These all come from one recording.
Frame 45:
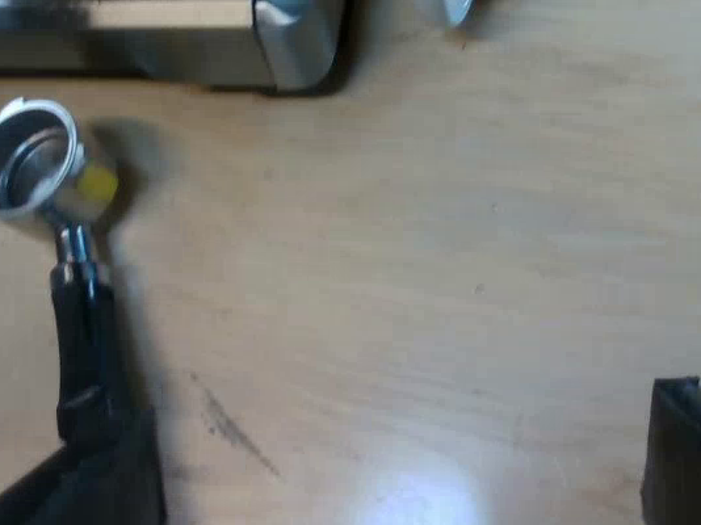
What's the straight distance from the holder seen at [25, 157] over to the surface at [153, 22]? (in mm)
The distance of the holder seen at [25, 157] from the surface at [153, 22] is about 93 mm.
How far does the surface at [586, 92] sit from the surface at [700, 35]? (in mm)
The distance of the surface at [700, 35] from the surface at [586, 92] is about 52 mm.
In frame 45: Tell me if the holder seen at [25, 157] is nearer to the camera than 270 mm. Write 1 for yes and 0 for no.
0
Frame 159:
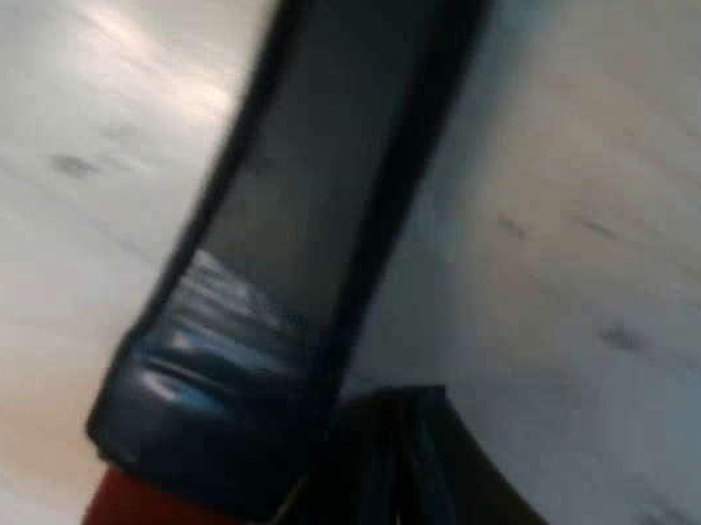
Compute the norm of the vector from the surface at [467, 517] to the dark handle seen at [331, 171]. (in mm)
The dark handle seen at [331, 171] lies at a distance from the surface at [467, 517] of about 42 mm.
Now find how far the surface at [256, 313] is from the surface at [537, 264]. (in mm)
The real-world distance between the surface at [537, 264] and the surface at [256, 313] is approximately 38 mm.
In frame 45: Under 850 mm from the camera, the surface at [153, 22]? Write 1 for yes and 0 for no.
1
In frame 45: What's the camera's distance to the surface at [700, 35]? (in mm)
The depth of the surface at [700, 35] is 337 mm.
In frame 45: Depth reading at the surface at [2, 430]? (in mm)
Along the camera's viewing axis, the surface at [2, 430] is 369 mm out.
